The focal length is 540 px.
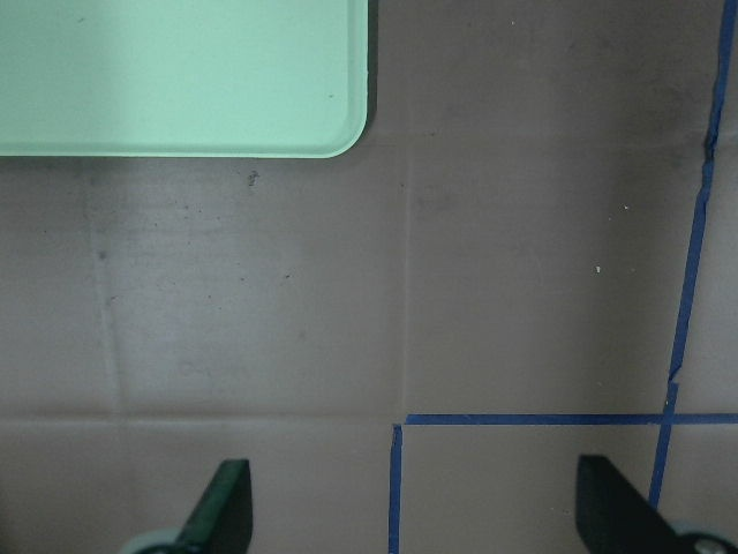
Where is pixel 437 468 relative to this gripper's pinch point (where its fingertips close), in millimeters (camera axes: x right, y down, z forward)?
(48, 114, 324)

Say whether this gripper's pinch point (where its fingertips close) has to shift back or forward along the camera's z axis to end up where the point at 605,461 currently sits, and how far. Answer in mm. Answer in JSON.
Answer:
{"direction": "back", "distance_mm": 21}

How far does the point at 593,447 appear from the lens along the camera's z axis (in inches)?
18.92

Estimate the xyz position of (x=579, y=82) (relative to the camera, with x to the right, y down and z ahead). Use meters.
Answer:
(0.155, -0.146, 0.398)

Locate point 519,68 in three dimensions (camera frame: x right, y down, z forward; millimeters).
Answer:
(110, -155, 395)

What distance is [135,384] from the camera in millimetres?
460

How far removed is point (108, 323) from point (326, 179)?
8.60 inches

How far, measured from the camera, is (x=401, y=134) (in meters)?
0.407

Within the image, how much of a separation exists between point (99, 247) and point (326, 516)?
31.1cm

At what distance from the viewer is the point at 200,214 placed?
422 millimetres

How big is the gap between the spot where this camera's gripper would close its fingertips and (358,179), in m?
0.290

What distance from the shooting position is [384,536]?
1.655 ft

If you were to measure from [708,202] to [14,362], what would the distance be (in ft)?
1.924

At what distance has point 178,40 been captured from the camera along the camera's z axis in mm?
387

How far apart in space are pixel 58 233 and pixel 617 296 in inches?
17.93

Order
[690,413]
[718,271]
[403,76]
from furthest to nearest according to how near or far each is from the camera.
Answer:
1. [690,413]
2. [718,271]
3. [403,76]

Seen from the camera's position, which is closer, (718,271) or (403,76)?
(403,76)

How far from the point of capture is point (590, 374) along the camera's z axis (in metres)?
0.461

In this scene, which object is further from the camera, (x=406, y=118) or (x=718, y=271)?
(x=718, y=271)

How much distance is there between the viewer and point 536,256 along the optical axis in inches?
17.06

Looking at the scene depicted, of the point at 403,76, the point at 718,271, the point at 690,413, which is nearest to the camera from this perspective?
the point at 403,76

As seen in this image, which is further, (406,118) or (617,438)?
(617,438)

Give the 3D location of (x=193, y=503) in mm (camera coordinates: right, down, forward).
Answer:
(-164, 207, 493)

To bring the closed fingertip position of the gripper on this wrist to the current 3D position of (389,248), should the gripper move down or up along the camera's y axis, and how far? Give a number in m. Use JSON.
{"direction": "up", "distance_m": 0.082}

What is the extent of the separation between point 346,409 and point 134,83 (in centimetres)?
30.9

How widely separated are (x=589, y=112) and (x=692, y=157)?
9.0cm

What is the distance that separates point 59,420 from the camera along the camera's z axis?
0.469m
